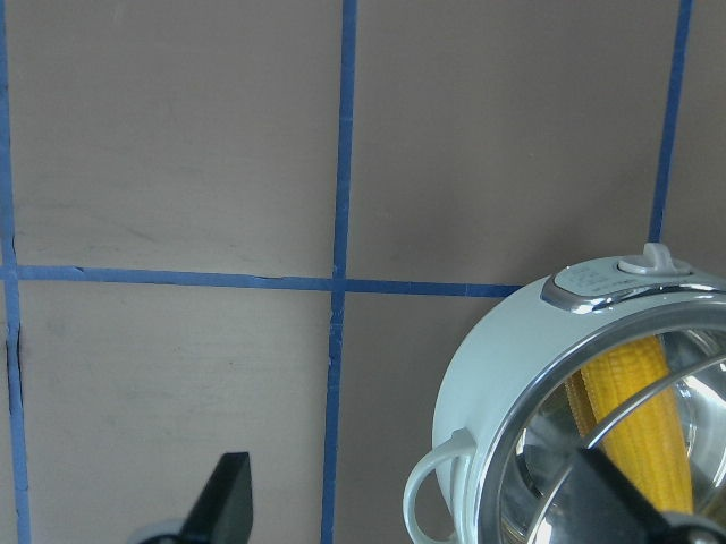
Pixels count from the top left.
<question>Give me the fingertip distance to the yellow corn located at (647, 447). I need it in cm.</question>
<answer>About 23.8 centimeters straight-line.</answer>
